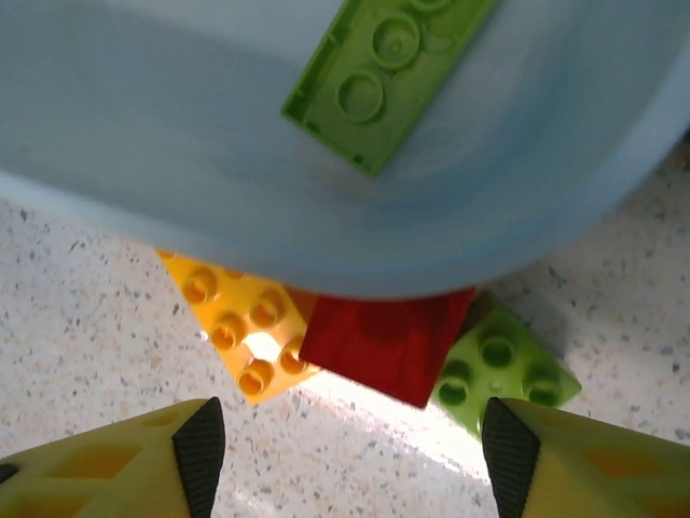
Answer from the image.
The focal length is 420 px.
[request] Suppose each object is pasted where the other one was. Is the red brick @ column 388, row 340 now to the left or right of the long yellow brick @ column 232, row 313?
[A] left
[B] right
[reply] A
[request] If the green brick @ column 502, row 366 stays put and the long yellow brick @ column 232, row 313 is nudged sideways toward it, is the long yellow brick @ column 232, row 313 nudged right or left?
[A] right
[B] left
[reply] A
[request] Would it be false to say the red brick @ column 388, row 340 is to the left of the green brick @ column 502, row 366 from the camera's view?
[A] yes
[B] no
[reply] B
